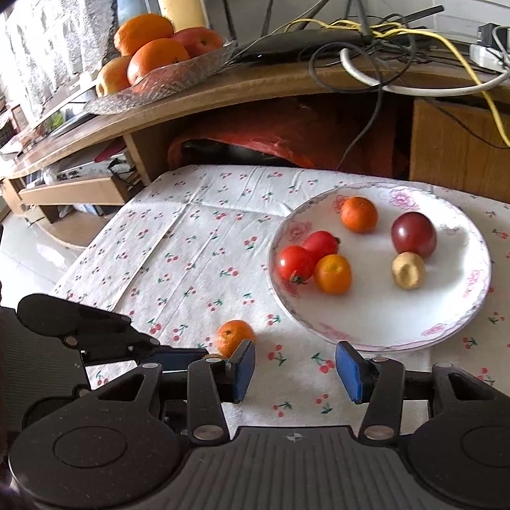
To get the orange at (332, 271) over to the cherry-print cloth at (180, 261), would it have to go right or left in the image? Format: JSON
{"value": "left"}

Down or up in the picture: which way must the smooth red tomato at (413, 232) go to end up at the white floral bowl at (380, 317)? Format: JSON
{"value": "down"}

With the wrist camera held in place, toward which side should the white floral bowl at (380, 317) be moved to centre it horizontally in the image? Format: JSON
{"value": "left"}

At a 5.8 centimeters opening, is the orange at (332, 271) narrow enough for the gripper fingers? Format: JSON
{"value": true}

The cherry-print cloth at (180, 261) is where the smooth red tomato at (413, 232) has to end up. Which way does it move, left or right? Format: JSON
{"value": "left"}

